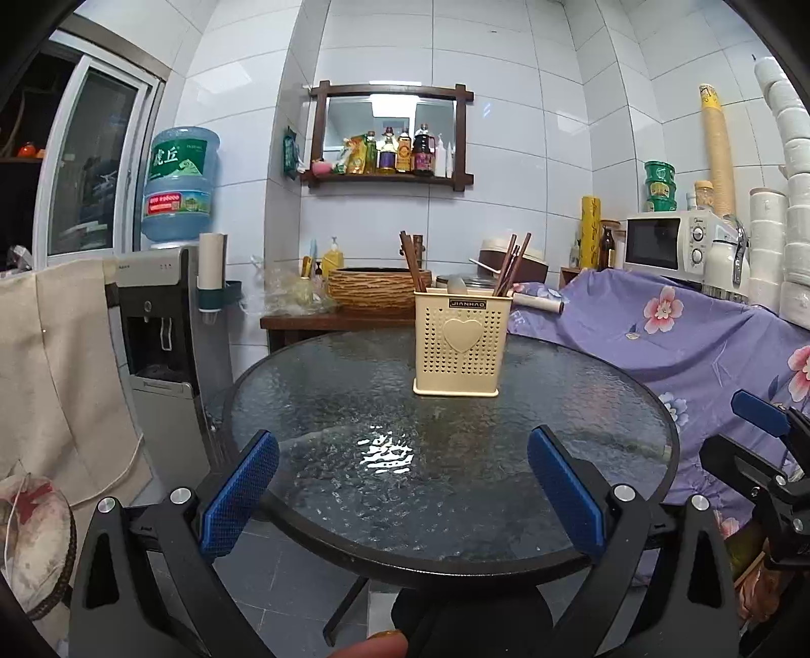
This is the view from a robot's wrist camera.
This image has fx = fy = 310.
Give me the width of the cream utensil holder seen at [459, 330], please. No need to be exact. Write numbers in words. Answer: five inches
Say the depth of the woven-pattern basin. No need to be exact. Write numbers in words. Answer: thirty-nine inches
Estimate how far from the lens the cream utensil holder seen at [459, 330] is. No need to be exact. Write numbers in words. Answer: seventeen inches
